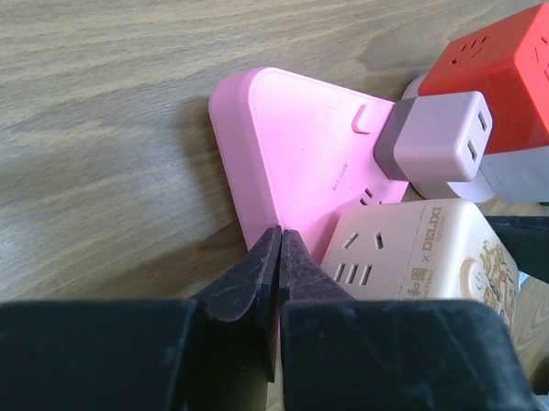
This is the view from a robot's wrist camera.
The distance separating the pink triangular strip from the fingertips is 4 centimetres.
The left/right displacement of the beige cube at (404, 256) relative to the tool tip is 4 centimetres right.
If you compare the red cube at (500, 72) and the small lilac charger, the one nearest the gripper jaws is the small lilac charger.
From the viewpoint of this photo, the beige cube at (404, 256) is 12 centimetres away.
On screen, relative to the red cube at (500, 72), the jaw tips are lower.
